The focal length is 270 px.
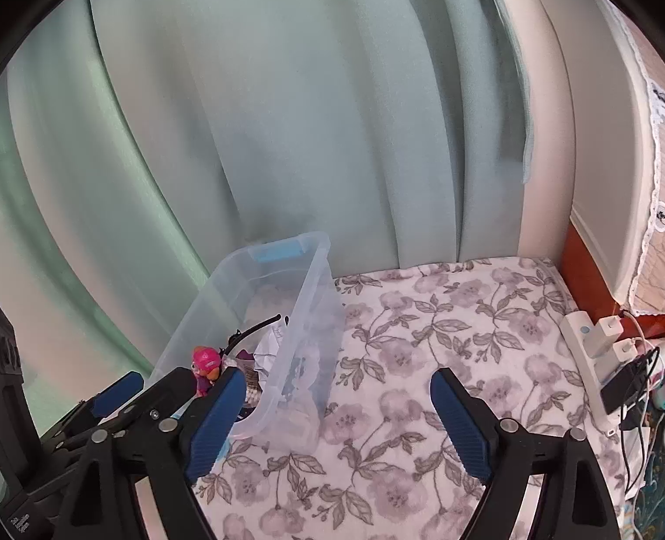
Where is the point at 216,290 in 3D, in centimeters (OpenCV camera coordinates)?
(-19.5, 3.2, 42.2)

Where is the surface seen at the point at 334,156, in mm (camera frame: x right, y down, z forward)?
(2, -170, 375)

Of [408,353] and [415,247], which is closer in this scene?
[408,353]

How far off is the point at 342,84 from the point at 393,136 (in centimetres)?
10.4

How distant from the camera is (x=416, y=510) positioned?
19.7cm

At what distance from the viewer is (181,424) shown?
6.7 centimetres

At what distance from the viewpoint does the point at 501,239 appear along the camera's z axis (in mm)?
420

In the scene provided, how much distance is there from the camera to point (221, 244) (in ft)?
1.59

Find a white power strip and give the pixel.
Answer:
[588,358]

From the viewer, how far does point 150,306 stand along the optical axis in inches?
15.49

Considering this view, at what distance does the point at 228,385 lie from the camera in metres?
0.09

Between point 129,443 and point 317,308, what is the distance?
0.29m

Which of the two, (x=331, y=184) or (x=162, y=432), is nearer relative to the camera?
(x=162, y=432)

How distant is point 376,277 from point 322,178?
8.72 inches

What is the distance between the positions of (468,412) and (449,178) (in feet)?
1.14

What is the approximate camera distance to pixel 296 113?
32.2cm

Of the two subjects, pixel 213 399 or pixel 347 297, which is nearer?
pixel 213 399

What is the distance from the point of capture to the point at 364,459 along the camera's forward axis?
27.0cm
